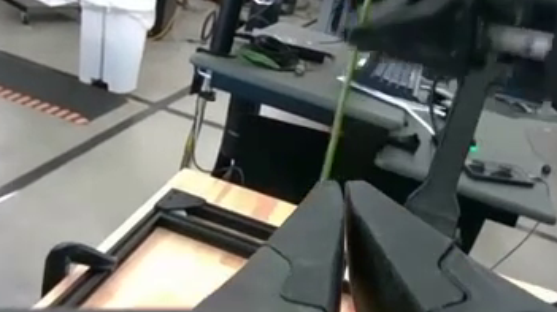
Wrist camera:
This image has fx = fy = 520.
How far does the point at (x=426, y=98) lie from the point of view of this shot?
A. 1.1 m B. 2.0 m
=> A. 1.1 m
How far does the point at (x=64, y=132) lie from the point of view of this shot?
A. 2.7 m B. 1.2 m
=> A. 2.7 m
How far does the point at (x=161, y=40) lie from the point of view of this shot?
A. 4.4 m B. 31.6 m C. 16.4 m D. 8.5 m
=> A. 4.4 m
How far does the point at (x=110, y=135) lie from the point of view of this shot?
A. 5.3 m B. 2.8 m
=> B. 2.8 m
